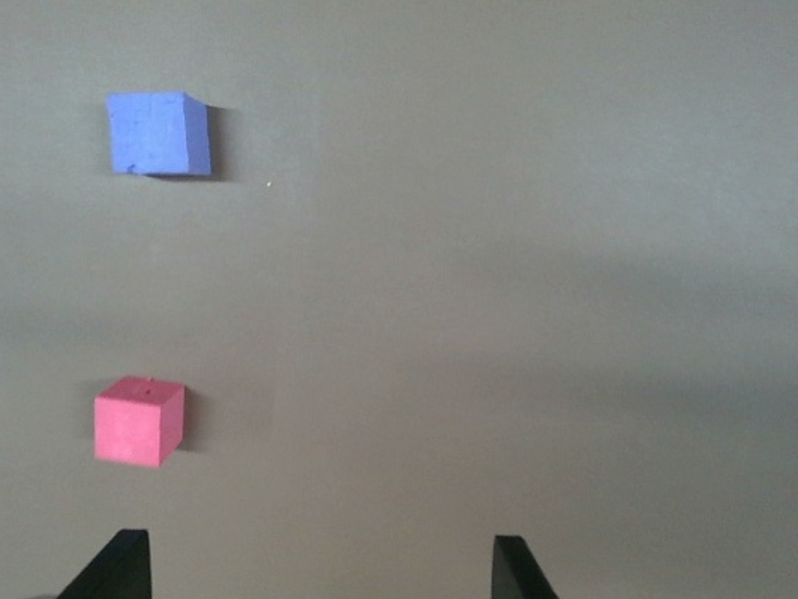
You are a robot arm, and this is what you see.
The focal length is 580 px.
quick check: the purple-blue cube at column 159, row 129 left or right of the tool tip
left
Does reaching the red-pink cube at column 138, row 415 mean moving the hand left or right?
left
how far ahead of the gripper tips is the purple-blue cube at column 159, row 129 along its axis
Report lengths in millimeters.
301 mm
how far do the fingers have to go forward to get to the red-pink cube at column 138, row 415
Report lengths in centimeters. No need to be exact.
34 cm
